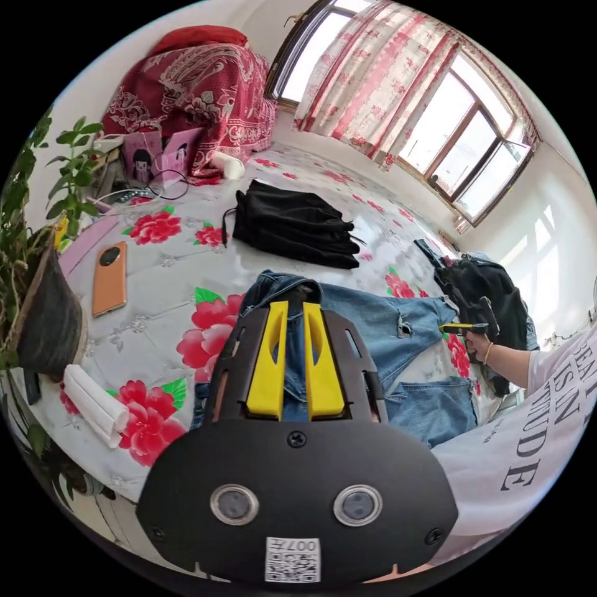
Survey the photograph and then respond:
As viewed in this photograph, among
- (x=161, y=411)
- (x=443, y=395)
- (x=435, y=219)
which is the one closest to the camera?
(x=161, y=411)

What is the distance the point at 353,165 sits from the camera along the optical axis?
1.486 metres

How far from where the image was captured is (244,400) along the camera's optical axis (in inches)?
2.45

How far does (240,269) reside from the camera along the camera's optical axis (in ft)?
1.330

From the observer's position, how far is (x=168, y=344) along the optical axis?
10.27 inches

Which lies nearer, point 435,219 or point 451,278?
point 451,278

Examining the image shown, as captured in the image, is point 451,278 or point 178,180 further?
point 451,278

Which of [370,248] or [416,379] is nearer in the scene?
[416,379]

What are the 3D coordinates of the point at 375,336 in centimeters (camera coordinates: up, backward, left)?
(-9.4, -45.1, -20.5)

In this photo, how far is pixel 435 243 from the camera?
147.7 centimetres

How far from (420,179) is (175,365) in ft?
8.491

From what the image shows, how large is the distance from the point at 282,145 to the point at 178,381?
2005 millimetres

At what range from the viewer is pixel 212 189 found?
55.4 centimetres

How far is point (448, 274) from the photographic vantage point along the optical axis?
34.95 inches

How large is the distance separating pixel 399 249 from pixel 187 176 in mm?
1134

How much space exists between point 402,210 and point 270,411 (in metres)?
2.152

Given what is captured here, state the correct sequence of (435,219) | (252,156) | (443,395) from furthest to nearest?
1. (435,219)
2. (252,156)
3. (443,395)

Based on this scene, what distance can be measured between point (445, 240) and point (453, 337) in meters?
2.256

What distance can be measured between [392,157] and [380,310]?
1816 mm

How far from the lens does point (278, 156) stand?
43.51 inches

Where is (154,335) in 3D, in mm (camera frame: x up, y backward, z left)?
(-62, -256, 274)

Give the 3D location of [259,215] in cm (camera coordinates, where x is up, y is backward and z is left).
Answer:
(21.8, -40.1, 10.5)

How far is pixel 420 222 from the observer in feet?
5.528
